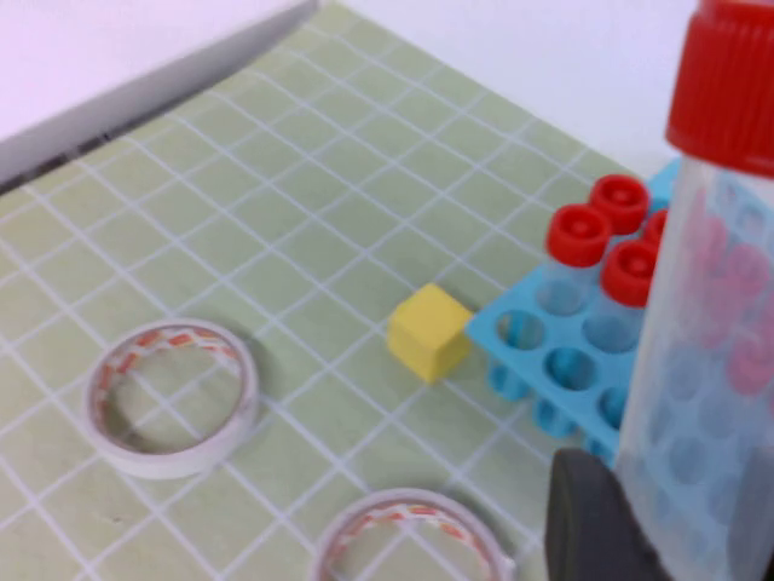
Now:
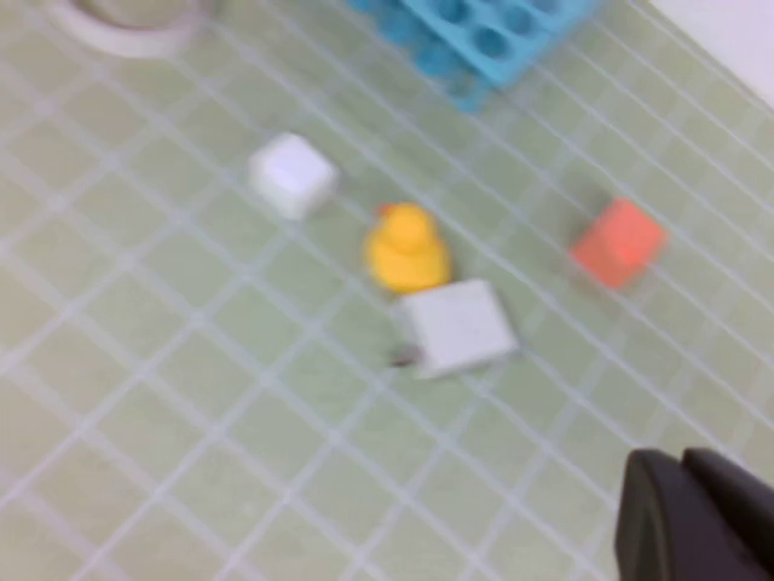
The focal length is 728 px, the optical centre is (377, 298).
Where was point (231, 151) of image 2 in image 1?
out of view
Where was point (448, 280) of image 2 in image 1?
out of view
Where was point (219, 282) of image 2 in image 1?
out of view
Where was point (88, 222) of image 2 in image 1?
out of view
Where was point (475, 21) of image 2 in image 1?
out of view
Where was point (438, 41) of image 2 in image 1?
out of view
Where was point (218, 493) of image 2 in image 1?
out of view
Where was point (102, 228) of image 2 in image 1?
out of view
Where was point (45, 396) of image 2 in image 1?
out of view
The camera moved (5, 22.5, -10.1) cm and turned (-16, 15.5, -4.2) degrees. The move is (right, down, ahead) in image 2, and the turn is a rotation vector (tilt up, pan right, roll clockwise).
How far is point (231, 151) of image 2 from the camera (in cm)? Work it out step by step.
In image 1: out of view, so can't triangulate
Depth: about 45.3 cm
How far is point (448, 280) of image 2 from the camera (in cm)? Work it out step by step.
In image 1: out of view, so can't triangulate
Depth: about 45.5 cm
